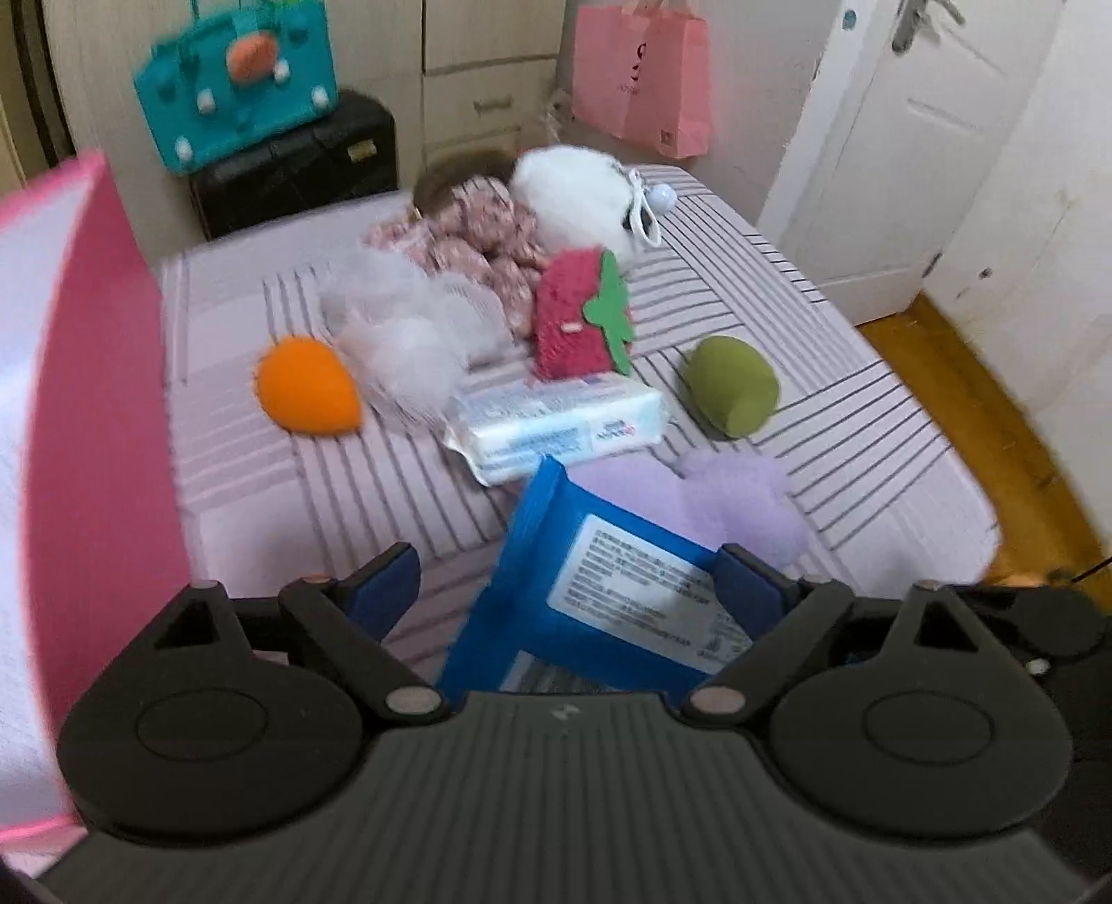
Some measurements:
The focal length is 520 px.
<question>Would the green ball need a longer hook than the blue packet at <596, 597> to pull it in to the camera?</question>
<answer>yes</answer>
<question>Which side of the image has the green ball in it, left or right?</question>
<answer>right</answer>
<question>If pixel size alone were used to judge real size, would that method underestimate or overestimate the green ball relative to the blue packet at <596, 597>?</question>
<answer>underestimate</answer>
